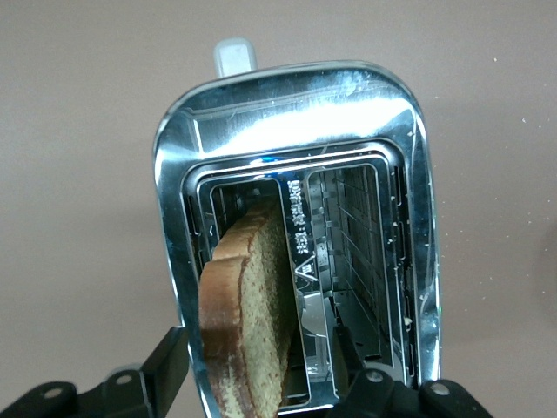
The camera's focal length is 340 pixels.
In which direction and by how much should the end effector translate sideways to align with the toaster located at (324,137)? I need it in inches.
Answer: Right: 1.3 inches
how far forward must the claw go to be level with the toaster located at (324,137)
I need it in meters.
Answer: 0.018 meters
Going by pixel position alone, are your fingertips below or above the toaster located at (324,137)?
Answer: Below
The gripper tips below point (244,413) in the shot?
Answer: No
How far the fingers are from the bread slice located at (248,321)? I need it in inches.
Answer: 0.5 inches
